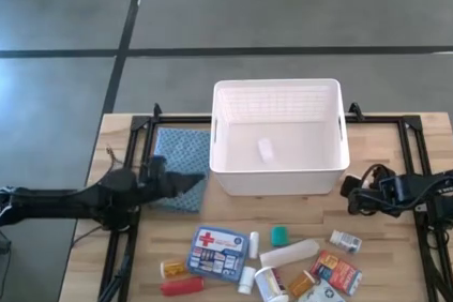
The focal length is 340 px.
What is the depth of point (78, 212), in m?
0.88
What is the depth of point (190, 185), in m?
0.84
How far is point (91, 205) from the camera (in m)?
0.81
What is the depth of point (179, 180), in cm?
84.0
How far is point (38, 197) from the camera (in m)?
0.79
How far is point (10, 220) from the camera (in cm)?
79.7
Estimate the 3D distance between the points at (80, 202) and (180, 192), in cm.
23.6
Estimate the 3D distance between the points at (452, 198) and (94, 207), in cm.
88.9
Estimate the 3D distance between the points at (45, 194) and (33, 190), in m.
0.03
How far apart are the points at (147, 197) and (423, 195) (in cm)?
64.6
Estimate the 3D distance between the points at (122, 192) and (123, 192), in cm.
0.2
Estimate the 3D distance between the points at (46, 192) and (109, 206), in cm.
14.9
